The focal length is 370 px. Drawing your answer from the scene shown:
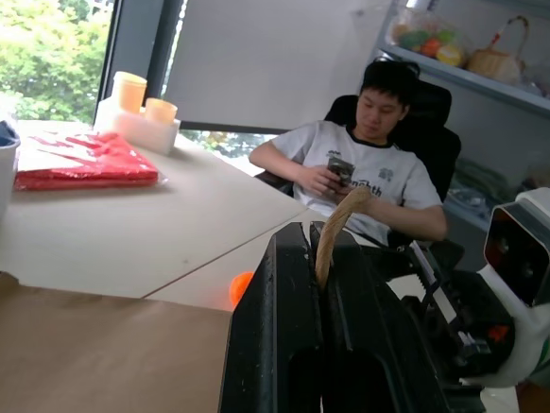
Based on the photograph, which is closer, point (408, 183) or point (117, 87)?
point (117, 87)

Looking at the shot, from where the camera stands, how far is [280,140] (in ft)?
3.77

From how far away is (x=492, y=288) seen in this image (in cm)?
20.7

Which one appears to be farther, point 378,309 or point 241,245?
point 241,245

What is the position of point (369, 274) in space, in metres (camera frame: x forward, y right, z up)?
(0.069, 0.017, -0.013)

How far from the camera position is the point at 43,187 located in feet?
1.57

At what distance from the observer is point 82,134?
62.4 cm

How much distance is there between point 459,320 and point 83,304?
11.32 inches

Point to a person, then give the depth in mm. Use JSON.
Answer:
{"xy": [363, 169], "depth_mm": 1077}

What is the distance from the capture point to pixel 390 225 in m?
1.01

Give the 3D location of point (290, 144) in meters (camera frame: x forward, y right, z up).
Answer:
(1.128, 0.048, 0.188)

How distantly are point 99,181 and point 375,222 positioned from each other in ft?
2.37

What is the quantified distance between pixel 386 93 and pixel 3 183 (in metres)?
0.88

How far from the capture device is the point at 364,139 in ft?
3.53

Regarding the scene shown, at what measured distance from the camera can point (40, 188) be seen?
1.562 ft

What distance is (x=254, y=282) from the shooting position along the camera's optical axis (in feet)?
0.23

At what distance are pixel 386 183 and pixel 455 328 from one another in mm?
908
